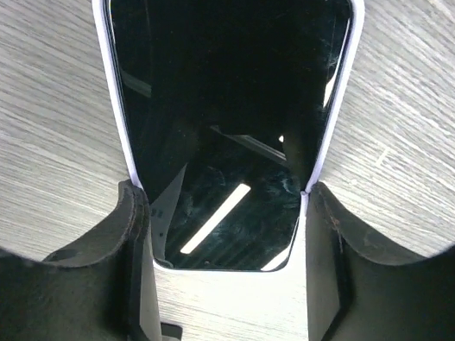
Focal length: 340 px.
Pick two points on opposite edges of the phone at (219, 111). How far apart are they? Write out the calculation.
True span ≈ 7.9 cm
Opposite edges: (113, 105), (336, 119)
Span in the image = √((336 - 113)² + (119 - 105)²) = 223 px
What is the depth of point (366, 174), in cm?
15.1
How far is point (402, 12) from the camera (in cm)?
10.5
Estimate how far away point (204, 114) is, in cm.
12.0
